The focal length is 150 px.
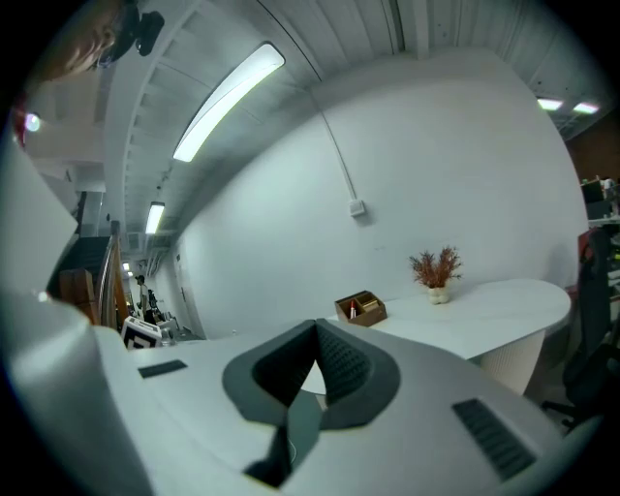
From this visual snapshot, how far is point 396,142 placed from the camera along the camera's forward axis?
2.377 feet

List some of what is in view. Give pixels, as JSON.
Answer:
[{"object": "table", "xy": [504, 311]}]

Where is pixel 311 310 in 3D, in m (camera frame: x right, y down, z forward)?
(-0.022, 0.491, 1.044)

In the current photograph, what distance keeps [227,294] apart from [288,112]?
6.918 ft

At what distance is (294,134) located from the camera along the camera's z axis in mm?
1072

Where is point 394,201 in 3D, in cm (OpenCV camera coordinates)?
(46.5, -25.0, 76.5)

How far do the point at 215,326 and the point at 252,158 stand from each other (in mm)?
2414

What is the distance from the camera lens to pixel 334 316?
83.2 centimetres

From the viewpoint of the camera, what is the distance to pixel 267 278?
4.061ft

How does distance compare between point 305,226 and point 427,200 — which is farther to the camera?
point 305,226

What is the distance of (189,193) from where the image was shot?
6.640 feet

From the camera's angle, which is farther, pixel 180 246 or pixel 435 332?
pixel 180 246

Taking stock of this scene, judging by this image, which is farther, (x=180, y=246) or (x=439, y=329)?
(x=180, y=246)

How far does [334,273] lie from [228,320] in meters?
1.640

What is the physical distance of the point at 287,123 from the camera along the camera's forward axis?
1.106 m

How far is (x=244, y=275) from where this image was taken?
139.9 cm

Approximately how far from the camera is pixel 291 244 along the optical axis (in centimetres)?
110.7

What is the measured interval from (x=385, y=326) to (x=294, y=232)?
839mm
